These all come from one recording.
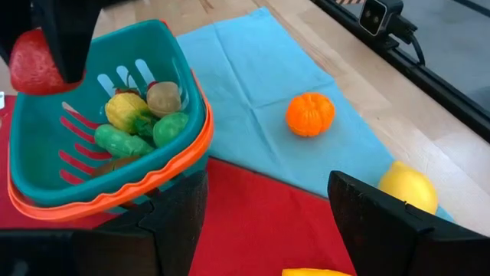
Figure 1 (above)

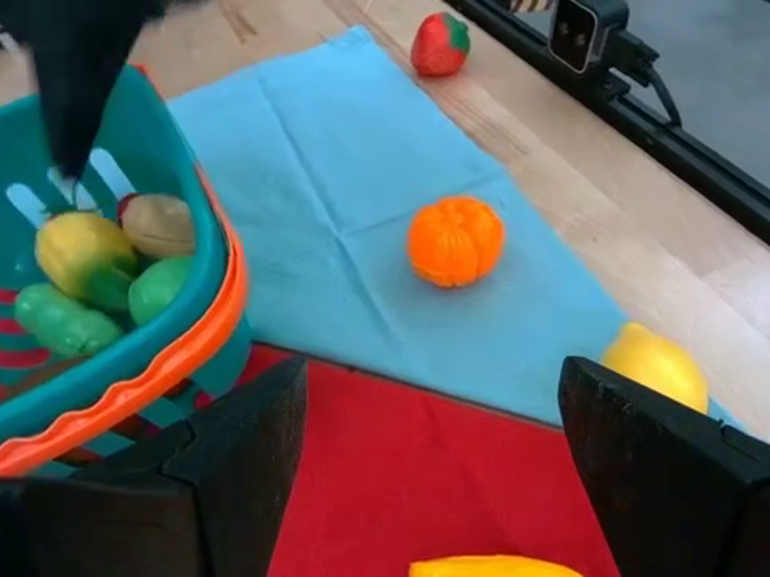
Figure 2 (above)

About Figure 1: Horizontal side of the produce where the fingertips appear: right
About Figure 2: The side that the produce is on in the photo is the left.
